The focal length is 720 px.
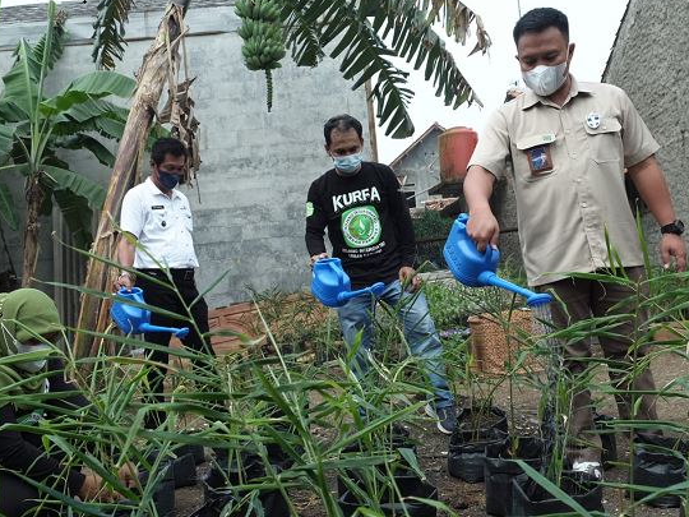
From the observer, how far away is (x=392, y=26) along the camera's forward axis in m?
4.80

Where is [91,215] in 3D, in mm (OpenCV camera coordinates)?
(-3037, -520, 8715)

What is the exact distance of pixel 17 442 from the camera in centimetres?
218

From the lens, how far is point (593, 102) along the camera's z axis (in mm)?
2736

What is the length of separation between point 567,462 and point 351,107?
7.46 meters

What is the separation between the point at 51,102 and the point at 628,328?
19.8 feet

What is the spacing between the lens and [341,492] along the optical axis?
1.93m

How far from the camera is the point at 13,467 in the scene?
2182mm

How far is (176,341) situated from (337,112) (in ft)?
14.4

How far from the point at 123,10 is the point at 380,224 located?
12.2 ft

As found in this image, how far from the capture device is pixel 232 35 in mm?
9098

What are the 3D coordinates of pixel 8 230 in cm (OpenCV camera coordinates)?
(-443, -37, 959)

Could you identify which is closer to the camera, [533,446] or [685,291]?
[685,291]

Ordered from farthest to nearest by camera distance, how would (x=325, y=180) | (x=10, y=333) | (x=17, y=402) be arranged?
1. (x=325, y=180)
2. (x=10, y=333)
3. (x=17, y=402)

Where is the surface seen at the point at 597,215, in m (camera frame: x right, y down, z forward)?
(0.95, -0.16, 2.66)

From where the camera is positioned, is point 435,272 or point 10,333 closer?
point 10,333

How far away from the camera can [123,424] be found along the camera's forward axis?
1.53 m

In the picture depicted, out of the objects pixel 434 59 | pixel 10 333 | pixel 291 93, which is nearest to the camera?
pixel 10 333

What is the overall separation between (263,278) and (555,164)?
6.52 metres

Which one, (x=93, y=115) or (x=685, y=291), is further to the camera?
(x=93, y=115)

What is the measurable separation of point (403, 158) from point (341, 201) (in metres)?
31.5

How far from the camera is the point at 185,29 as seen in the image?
16.6ft

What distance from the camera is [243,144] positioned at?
914 centimetres
